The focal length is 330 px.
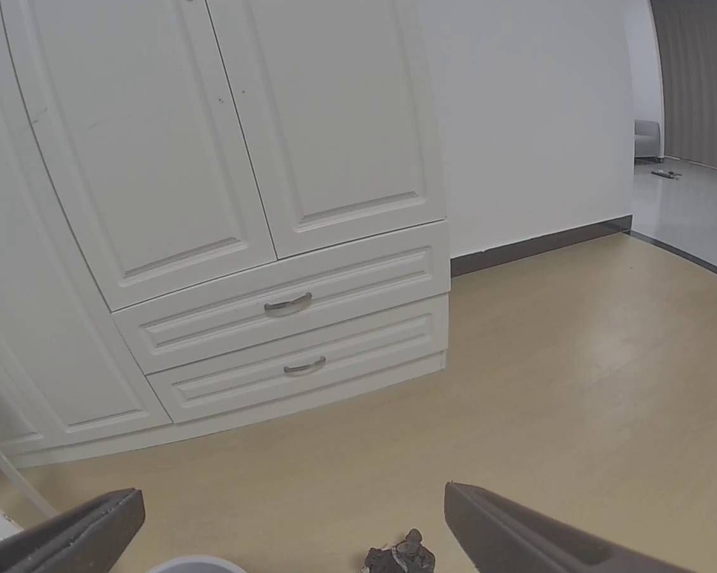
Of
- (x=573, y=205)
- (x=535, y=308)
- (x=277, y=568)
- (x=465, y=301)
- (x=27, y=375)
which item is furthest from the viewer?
(x=573, y=205)

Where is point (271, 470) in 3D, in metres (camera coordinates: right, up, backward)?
(-0.197, -0.442, -0.691)

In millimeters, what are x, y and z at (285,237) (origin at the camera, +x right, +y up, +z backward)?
(-149, 103, -670)

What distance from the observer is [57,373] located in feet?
1.93

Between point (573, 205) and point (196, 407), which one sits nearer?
point (196, 407)

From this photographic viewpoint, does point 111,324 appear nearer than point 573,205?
Yes

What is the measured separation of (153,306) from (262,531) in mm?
546

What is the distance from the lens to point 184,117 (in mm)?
523

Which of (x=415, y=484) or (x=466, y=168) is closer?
(x=415, y=484)

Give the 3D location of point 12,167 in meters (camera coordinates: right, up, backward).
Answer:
(-0.673, 0.276, -0.416)

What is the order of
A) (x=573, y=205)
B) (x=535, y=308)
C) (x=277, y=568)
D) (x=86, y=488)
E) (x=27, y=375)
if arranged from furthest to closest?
(x=573, y=205)
(x=535, y=308)
(x=86, y=488)
(x=27, y=375)
(x=277, y=568)

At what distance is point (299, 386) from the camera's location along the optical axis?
2.696ft

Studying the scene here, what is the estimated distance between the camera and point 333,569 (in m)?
0.47

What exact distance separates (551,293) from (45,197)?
5.321 feet

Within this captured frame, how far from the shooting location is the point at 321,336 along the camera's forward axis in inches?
30.71

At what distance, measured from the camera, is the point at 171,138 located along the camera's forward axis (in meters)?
0.53

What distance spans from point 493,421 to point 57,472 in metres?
1.31

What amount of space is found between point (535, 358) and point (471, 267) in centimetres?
63.9

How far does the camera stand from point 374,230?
2.374ft

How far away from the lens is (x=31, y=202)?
17.98 inches

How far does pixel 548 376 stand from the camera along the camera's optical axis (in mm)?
869

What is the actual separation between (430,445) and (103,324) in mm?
820

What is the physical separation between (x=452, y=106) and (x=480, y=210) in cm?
44.4
